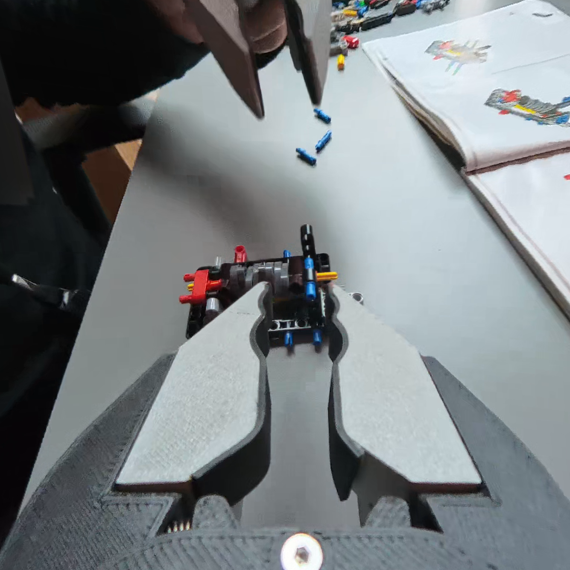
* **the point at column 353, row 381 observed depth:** 8.4 cm
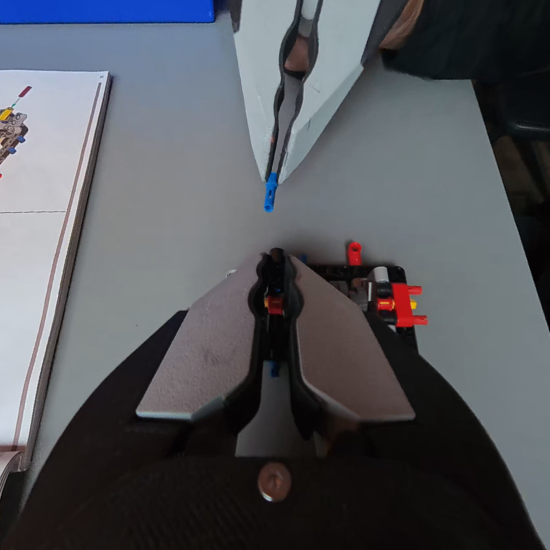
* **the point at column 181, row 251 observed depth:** 17.7 cm
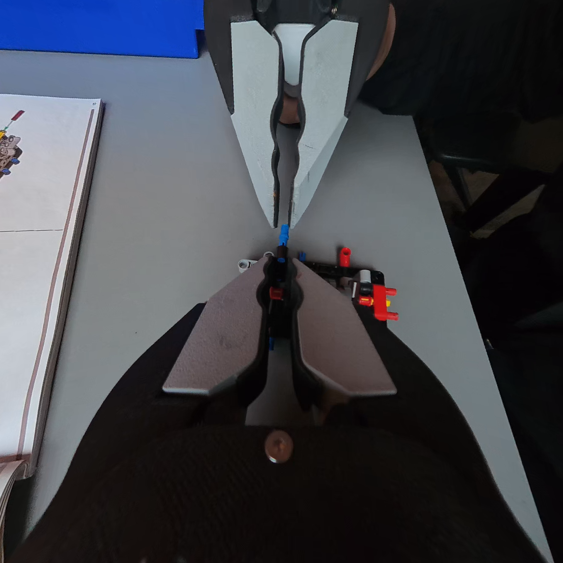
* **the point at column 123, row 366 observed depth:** 14.0 cm
